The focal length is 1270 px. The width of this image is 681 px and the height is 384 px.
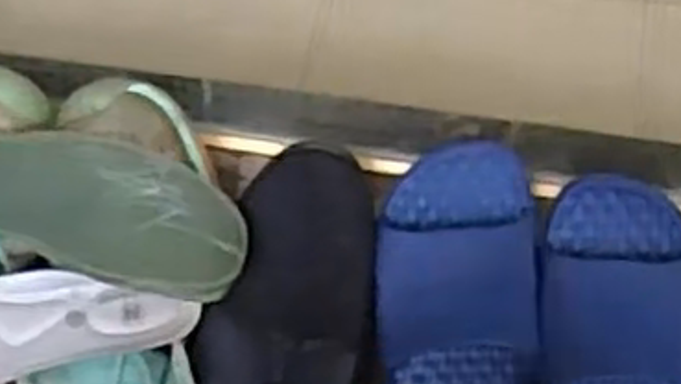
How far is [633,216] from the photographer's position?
2.692 ft

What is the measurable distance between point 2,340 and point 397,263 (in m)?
0.255

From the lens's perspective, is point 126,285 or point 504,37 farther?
point 504,37

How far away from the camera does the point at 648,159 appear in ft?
2.829

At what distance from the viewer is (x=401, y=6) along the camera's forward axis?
1.209 metres

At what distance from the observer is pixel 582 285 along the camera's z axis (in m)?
0.811

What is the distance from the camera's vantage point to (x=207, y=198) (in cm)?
81.0

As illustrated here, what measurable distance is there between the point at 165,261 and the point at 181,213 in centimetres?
3.2

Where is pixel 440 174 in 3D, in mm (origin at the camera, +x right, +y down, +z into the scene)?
(66, -12, 835)

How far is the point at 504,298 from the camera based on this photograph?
2.664 feet

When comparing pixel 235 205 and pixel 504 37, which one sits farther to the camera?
pixel 504 37

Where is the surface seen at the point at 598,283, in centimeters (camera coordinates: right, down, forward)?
(16.6, 5.9, 81.0)

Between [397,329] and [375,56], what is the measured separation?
43.2cm

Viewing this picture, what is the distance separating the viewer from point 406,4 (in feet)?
3.971

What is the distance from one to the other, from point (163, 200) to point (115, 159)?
1.54 inches

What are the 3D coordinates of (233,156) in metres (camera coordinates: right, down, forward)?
(-0.075, -0.025, 0.888)

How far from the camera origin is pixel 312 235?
0.826 m

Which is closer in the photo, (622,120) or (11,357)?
(11,357)

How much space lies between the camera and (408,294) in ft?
2.652

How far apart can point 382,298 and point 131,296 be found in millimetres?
159

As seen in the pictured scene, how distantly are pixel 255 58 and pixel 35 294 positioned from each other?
42.6 cm
